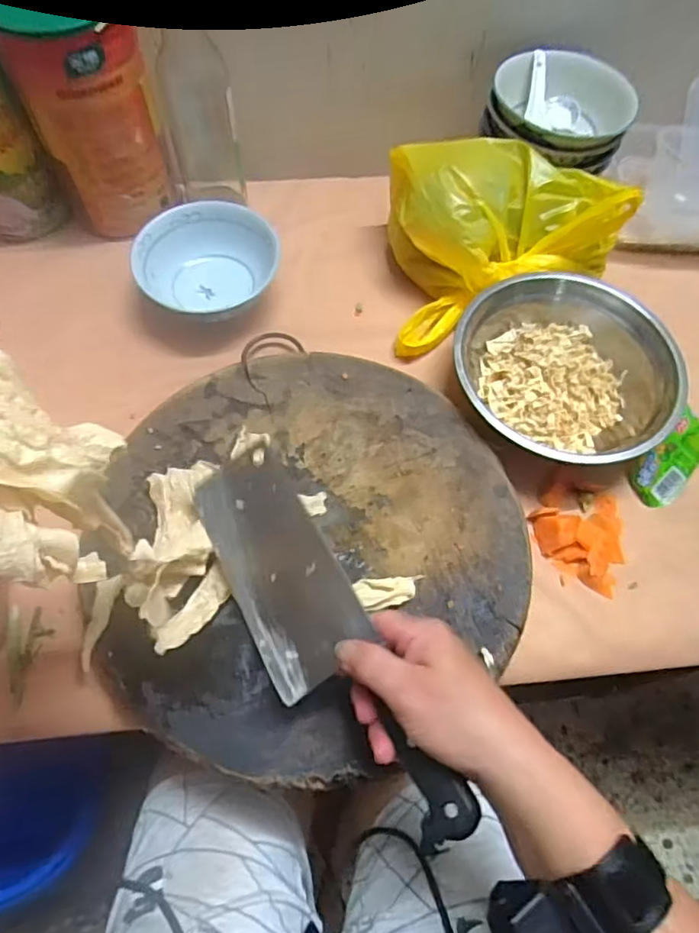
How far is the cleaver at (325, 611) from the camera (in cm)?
41.1
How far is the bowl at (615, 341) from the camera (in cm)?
56.9
